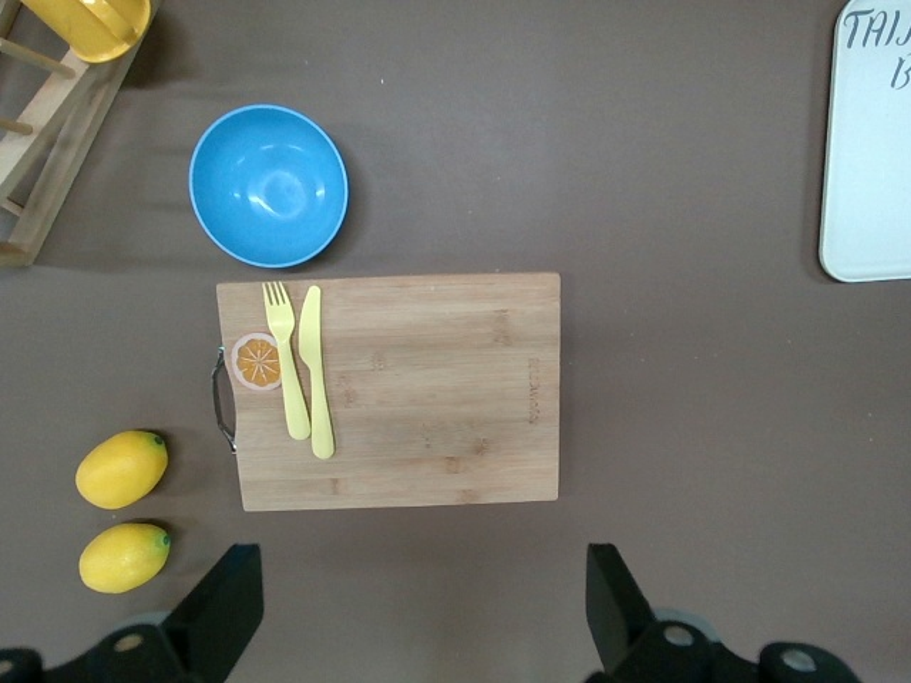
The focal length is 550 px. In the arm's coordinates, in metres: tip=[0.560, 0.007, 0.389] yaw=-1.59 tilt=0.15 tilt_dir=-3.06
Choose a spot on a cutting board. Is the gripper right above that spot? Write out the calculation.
Cutting board: at (441, 363)
Going straight down, the gripper lands at: (443, 319)
Offset right in the image ≈ -0.002 m
Offset up in the image ≈ -0.044 m
Image right, in the arm's axes = (cos(yaw), sin(yaw)) = (cos(-1.59), sin(-1.59)) = (-0.019, -1.000)
Image up, in the arm's axes = (-sin(yaw), cos(yaw)) = (1.000, -0.019)
Move = offset right · image right + offset up · image up = -0.002 · (-0.019, -1.000) + (-0.044) · (1.000, -0.019) = (-0.044, 0.003) m
Goal = tip + move = (0.560, 0.007) + (-0.044, 0.003) = (0.516, 0.010) m
Length of the move = √((-0.044)² + 0.003²) = 0.044 m
Lined up (within 0.02 m)? 0.044 ≥ 0.02, so no
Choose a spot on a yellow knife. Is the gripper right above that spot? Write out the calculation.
Yellow knife: at (308, 330)
Going straight down, the gripper lands at: (443, 319)
Offset right in the image ≈ -0.132 m
Offset up in the image ≈ -0.008 m
Image right, in the arm's axes = (cos(yaw), sin(yaw)) = (cos(-1.59), sin(-1.59)) = (-0.019, -1.000)
Image up, in the arm's axes = (-sin(yaw), cos(yaw)) = (1.000, -0.019)
Move = offset right · image right + offset up · image up = -0.132 · (-0.019, -1.000) + (-0.008) · (1.000, -0.019) = (-0.005, 0.132) m
Goal = tip + move = (0.560, 0.007) + (-0.005, 0.132) = (0.555, 0.139) m
Length of the move = √((-0.005)² + 0.132²) = 0.132 m
Lined up (within 0.02 m)? 0.132 ≥ 0.02, so no
